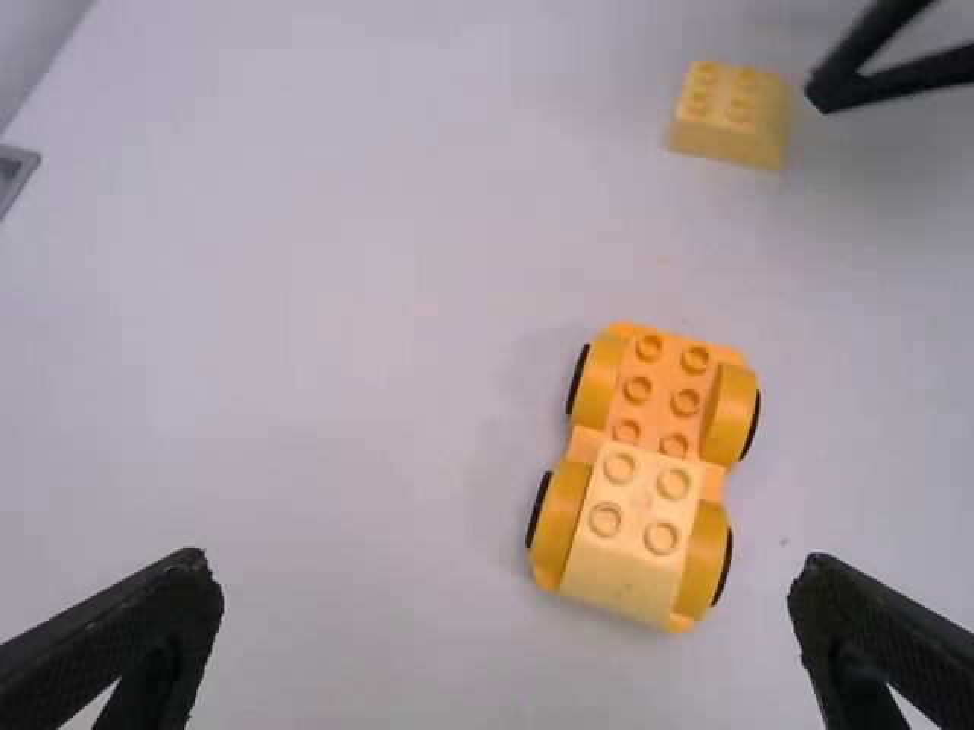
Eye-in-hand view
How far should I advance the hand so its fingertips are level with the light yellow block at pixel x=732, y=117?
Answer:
0.19 metres
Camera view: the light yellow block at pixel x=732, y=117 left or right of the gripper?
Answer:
right
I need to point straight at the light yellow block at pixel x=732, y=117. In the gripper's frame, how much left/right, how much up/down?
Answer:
right: 0.09 metres; up: 0.06 metres
